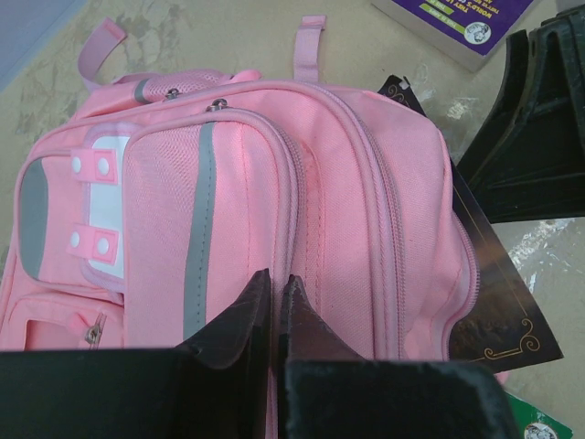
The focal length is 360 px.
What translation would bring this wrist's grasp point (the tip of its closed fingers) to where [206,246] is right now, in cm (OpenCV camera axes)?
(-3.2, -1.4, 0.8)

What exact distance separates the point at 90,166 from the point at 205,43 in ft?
0.873

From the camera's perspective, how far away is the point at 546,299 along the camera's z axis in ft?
1.018

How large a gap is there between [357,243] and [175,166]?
3.47 inches

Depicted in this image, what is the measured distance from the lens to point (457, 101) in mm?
345

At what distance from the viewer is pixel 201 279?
0.515 ft

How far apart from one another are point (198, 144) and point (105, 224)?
0.271 feet

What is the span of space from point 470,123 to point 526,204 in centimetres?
15.6

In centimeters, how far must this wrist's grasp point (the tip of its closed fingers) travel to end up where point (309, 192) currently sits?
4.0

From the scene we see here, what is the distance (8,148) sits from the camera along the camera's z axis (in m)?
0.430

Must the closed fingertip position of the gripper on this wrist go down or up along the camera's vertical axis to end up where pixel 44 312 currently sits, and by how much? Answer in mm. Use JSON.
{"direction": "down", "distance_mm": 33}

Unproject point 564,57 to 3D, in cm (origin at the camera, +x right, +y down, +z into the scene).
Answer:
(12.5, -7.7, 16.5)

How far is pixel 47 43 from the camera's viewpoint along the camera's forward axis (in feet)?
1.443

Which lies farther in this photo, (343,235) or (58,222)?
(58,222)

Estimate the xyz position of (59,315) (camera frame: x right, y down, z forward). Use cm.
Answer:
(-14.8, 5.8, 21.9)

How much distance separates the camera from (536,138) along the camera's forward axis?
7.63 inches

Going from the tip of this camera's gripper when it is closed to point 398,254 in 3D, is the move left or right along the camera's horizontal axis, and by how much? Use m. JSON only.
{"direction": "right", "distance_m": 0.049}

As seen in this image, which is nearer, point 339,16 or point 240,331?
point 240,331

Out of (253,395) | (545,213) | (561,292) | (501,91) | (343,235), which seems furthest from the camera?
(561,292)

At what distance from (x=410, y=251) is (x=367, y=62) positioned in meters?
0.275

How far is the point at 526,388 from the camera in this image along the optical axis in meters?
0.305

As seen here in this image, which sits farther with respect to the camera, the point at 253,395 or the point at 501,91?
the point at 501,91

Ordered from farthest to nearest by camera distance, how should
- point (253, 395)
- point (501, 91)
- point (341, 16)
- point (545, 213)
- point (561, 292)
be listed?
1. point (341, 16)
2. point (561, 292)
3. point (501, 91)
4. point (545, 213)
5. point (253, 395)

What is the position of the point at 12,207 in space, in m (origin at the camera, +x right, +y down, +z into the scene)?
(-0.340, -0.018, 0.419)

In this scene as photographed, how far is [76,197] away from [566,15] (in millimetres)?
269

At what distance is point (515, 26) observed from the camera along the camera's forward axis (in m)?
0.344

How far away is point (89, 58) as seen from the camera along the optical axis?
0.426 m
